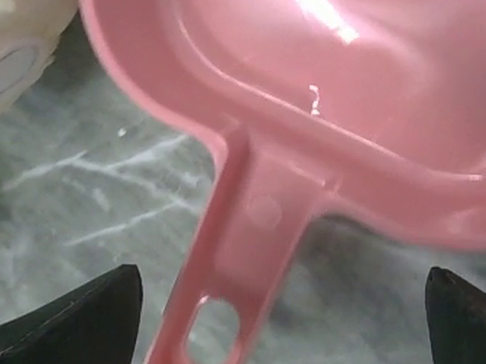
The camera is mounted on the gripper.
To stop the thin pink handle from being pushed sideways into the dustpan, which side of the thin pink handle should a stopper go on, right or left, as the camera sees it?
Right.

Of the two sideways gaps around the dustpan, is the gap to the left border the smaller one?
No.

